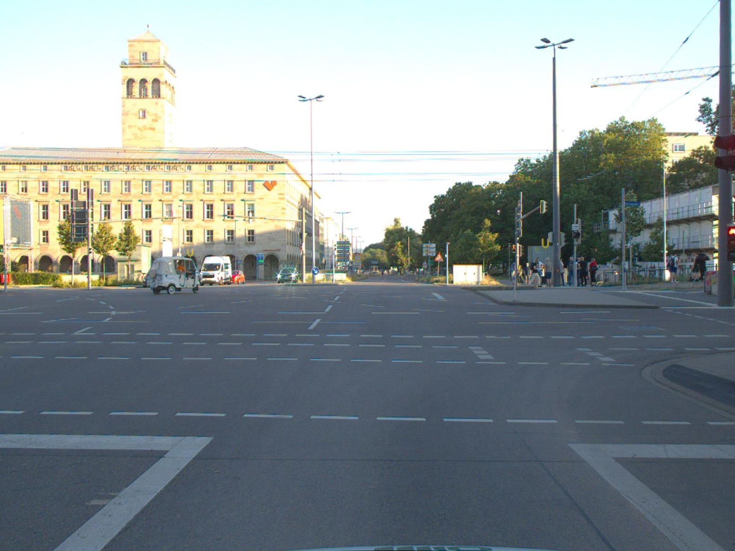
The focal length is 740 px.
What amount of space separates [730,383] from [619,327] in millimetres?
7766

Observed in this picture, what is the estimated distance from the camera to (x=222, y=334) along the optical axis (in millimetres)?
16507

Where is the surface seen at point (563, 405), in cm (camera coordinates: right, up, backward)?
(229, -144, -858)

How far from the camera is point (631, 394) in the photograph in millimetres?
9270

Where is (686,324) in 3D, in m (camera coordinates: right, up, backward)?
(7.94, -1.17, -18.19)

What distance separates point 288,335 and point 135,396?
7476 mm

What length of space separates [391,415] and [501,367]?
414cm

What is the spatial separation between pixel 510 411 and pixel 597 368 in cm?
396

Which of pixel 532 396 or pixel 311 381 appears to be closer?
pixel 532 396

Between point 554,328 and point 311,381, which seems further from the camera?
point 554,328

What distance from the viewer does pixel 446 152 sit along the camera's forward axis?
3610 cm

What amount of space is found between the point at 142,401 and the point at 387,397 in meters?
2.84

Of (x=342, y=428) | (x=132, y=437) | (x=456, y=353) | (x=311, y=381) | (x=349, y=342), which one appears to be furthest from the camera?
(x=349, y=342)

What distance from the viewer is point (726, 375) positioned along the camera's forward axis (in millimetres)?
10658

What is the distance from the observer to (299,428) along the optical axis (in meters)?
7.34

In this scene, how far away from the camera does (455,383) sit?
10.1m

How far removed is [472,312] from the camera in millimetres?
22965

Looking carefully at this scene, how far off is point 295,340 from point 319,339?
0.51 meters

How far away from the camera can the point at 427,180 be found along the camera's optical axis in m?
39.2

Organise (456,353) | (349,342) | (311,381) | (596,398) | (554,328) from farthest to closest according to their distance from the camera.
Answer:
1. (554,328)
2. (349,342)
3. (456,353)
4. (311,381)
5. (596,398)

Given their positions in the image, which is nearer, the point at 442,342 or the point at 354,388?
the point at 354,388

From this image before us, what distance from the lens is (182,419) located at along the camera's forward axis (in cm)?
757

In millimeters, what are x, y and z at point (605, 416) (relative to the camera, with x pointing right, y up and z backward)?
(2579, -1458, -7967)
